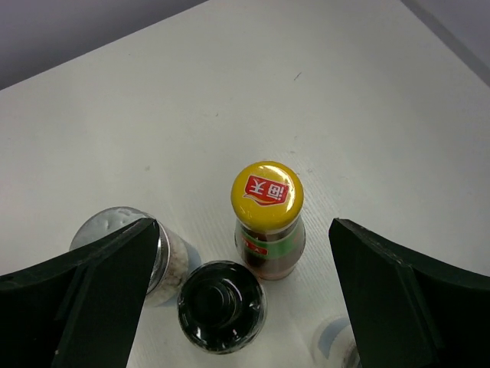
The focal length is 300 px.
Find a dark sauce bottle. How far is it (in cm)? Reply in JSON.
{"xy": [222, 297], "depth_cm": 16.3}
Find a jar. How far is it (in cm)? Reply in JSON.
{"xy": [268, 188], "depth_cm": 13.6}
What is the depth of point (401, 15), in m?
0.408
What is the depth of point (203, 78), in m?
0.400
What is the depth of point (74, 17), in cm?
43.1
